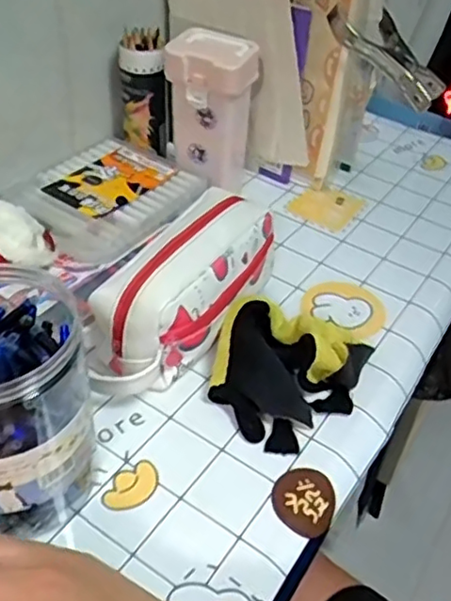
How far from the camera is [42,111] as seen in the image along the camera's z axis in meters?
0.621

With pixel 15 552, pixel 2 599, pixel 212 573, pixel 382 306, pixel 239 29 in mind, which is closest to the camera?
pixel 2 599

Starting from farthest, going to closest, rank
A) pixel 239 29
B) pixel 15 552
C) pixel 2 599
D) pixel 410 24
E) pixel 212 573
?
1. pixel 410 24
2. pixel 239 29
3. pixel 212 573
4. pixel 15 552
5. pixel 2 599

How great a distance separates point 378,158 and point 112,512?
1.923 feet

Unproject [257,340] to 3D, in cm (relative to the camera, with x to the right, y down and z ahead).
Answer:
(2.6, 3.3, 51.2)

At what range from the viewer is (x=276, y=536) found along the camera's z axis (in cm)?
42.3

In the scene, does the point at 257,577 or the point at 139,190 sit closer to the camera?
the point at 257,577

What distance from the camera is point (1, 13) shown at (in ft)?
1.780

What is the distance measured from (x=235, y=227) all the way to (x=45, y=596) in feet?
1.033

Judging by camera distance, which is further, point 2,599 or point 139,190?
point 139,190

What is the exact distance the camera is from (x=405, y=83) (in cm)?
63.8

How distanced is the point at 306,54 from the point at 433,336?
32.2 cm

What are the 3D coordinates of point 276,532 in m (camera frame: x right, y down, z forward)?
(0.034, 0.156, 0.425)

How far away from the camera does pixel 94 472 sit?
448mm

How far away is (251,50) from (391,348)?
1.053 ft

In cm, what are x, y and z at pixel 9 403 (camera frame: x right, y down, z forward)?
(-11.3, 5.4, 33.5)

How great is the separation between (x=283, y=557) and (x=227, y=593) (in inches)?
1.76

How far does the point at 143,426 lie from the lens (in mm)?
483

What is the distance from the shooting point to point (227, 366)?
1.637 feet

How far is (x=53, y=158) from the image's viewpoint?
0.652m

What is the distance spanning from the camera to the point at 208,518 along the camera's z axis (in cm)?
42.9

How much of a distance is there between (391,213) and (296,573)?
445 millimetres
